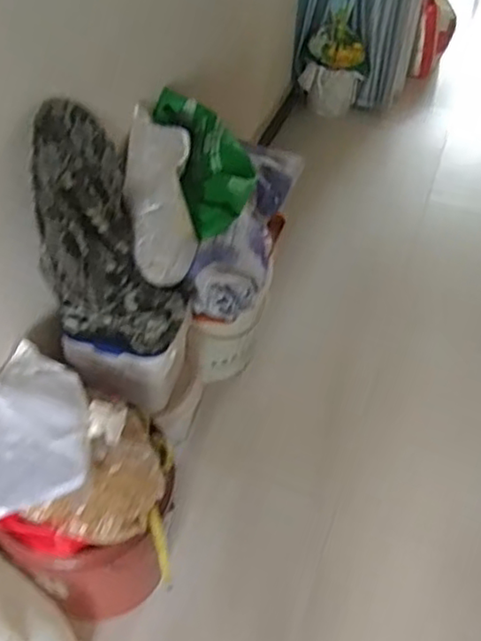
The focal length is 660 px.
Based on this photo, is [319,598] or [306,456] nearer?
[319,598]

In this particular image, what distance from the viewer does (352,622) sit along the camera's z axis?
1.282m

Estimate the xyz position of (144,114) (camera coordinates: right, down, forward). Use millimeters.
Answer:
(-190, -408, 1303)

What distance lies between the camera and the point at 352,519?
1.411 metres

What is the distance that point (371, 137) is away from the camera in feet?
8.322

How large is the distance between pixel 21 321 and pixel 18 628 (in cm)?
47.5

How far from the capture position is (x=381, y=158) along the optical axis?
242.0 cm

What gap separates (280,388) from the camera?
1.708 m

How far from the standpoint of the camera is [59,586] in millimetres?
1146

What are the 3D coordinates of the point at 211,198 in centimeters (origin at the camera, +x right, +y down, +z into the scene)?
(-5.7, -24.1, 129.7)

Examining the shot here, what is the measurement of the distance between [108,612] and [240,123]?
143.0 centimetres

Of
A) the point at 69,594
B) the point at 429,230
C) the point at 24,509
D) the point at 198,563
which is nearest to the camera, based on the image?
the point at 24,509

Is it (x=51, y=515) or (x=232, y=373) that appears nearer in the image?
(x=51, y=515)

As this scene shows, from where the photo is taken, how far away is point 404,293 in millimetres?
2000

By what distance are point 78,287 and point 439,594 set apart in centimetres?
93.5

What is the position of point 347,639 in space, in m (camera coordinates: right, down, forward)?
(0.205, 0.615, 1.261)

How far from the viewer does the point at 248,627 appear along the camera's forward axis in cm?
127.2

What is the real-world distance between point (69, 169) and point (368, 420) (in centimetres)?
95.7

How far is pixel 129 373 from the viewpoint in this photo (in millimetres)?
1157

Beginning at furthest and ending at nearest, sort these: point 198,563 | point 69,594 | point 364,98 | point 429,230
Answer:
point 364,98, point 429,230, point 198,563, point 69,594

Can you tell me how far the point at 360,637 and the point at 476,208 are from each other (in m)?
1.452

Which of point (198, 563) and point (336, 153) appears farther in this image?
point (336, 153)

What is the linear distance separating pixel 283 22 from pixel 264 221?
90.4 cm
